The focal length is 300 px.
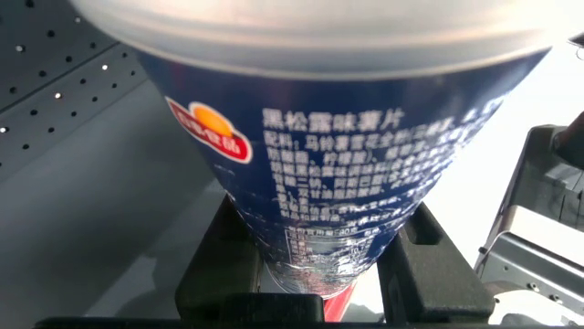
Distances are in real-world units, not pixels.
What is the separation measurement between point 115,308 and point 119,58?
23.4cm

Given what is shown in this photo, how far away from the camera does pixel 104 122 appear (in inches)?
11.92

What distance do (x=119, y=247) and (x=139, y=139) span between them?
0.109 m

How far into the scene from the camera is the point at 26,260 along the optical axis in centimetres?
22.5

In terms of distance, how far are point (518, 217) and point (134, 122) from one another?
49.5cm

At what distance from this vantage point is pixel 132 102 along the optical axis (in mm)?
320

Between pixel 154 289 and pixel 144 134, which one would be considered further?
pixel 144 134

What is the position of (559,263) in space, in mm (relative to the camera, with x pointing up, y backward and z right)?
(-119, -373, 339)

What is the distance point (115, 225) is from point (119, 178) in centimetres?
4.6

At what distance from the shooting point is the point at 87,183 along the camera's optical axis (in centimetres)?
26.6

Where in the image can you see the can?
(337, 183)

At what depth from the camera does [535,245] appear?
0.383 m

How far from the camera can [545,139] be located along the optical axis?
0.483 metres

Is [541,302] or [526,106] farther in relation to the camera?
[526,106]

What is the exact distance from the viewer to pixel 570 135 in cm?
42.9

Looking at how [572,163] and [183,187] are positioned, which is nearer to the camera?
[183,187]

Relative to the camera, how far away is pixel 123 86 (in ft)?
1.054

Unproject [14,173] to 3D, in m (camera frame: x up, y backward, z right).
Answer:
(-0.004, -0.266, -0.249)
